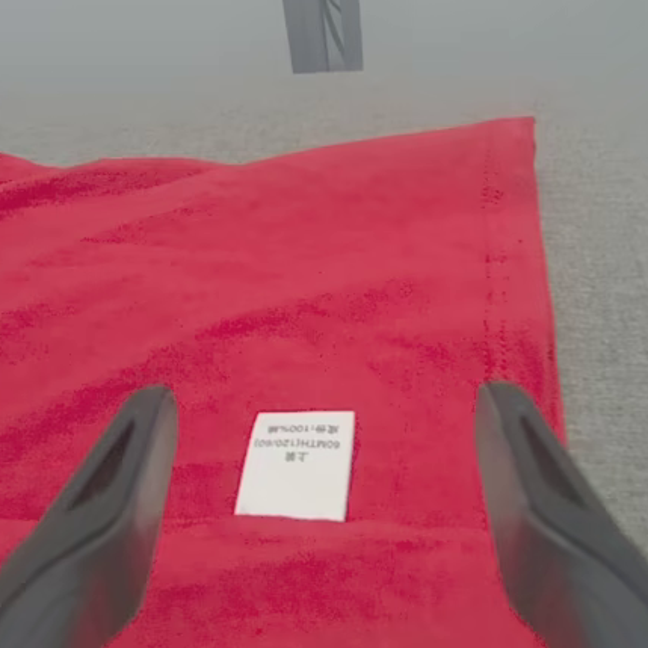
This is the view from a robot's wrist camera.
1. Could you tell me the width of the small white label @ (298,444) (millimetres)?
26
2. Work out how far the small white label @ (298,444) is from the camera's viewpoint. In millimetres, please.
185
